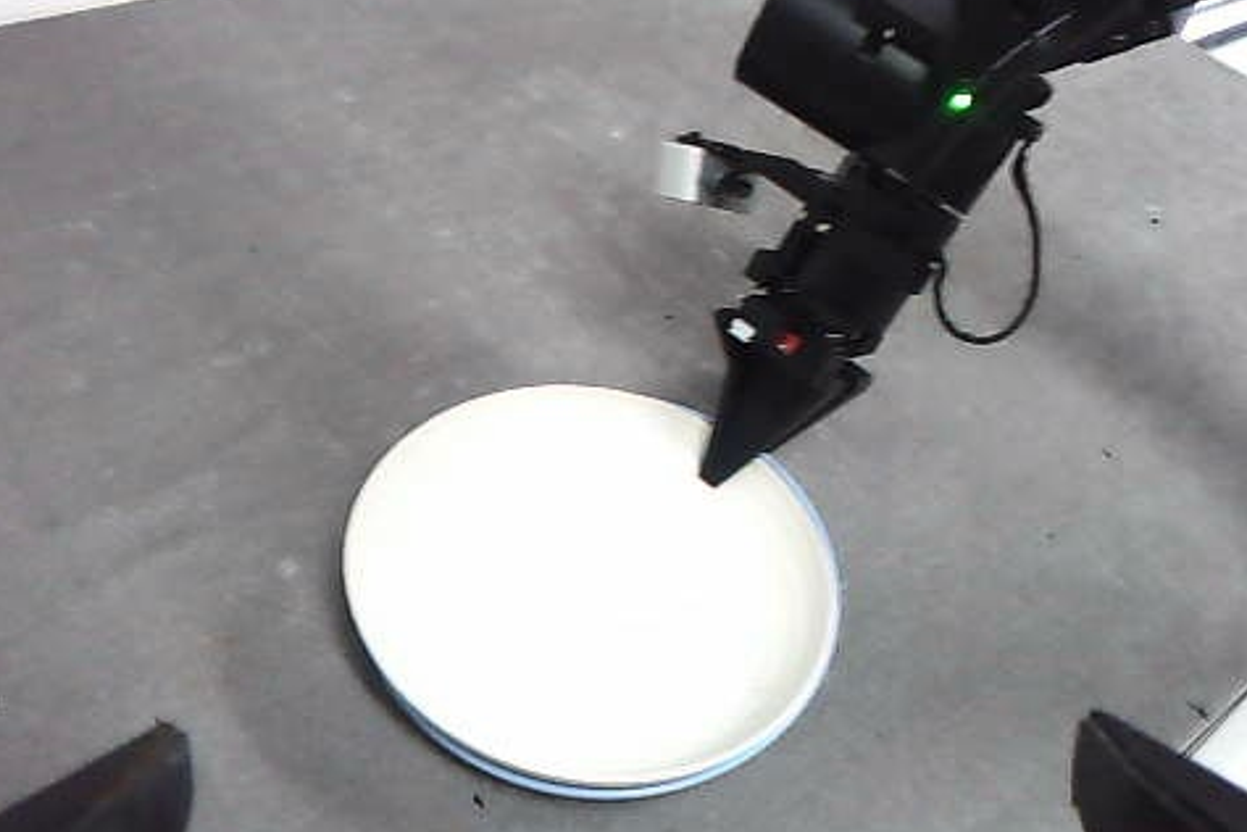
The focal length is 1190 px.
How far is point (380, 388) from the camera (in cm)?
59.3
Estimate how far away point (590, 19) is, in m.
0.895
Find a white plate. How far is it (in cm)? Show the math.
Position in the image: (593, 620)
Edges: (345, 592), (837, 592)
Span in the image = 837 − 345 = 492 px
Real span ≈ 21.0 cm
Distance from the camera = focal length × real span / span in the image = 1190 × 21.0 / 492 = 50.8 cm
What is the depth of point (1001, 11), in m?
0.440
